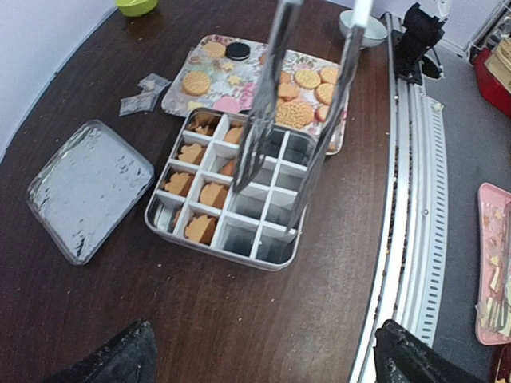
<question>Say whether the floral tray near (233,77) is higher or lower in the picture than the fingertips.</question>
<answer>higher</answer>
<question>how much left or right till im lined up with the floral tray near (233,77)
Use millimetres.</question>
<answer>56 mm to the left</answer>
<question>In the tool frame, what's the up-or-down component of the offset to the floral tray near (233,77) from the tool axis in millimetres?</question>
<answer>101 mm up</answer>
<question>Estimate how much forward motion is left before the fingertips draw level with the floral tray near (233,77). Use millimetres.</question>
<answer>~419 mm</answer>
